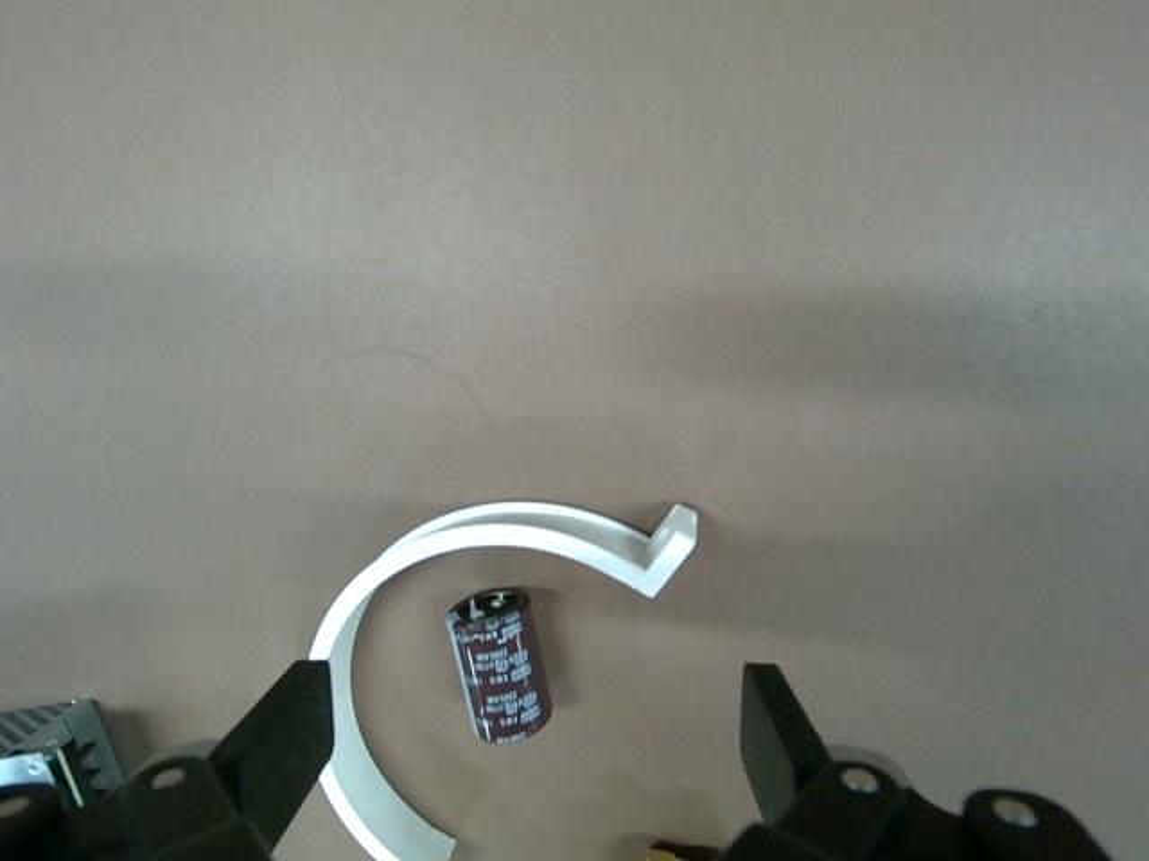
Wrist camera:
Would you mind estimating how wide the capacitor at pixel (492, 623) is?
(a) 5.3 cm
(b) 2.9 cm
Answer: (b)
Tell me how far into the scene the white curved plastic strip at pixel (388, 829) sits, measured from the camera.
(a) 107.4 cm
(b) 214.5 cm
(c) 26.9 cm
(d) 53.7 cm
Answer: (c)
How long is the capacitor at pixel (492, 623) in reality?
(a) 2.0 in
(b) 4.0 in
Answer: (a)
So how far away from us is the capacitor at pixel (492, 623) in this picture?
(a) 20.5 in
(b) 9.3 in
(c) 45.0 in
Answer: (b)
